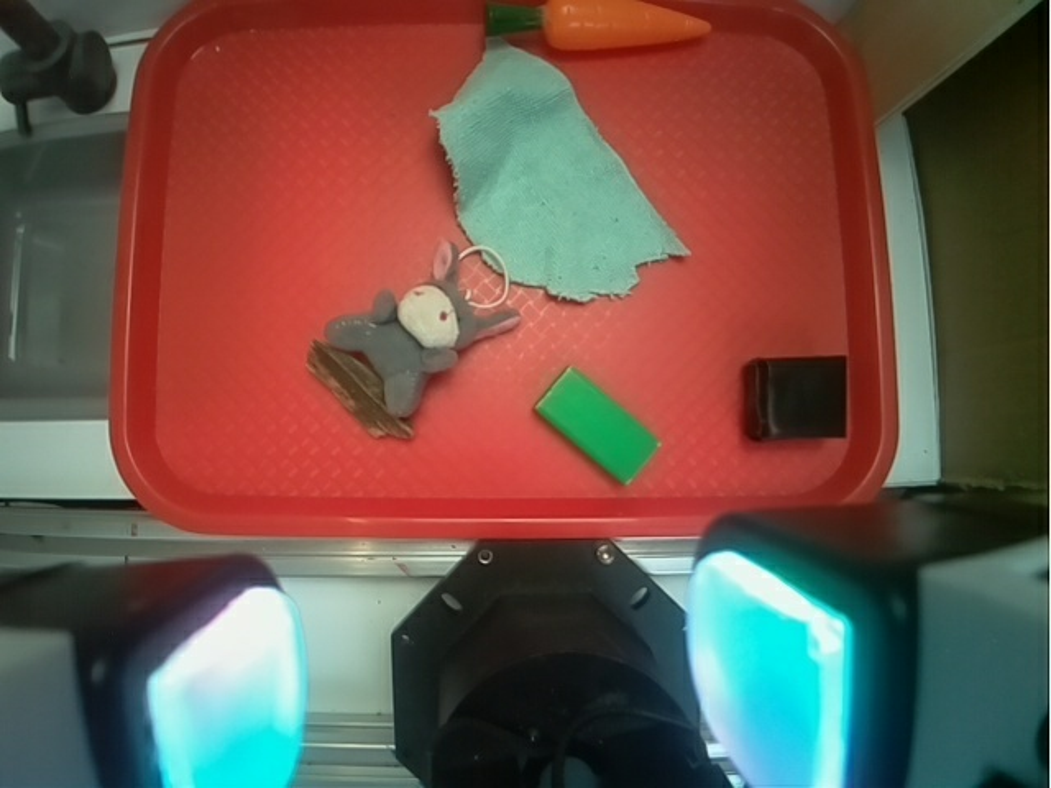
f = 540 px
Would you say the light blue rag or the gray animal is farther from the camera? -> the light blue rag
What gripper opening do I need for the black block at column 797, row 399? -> 2.0 inches
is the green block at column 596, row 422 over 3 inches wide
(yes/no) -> no
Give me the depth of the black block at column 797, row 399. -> 10.5 inches
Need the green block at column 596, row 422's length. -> 2.4 inches
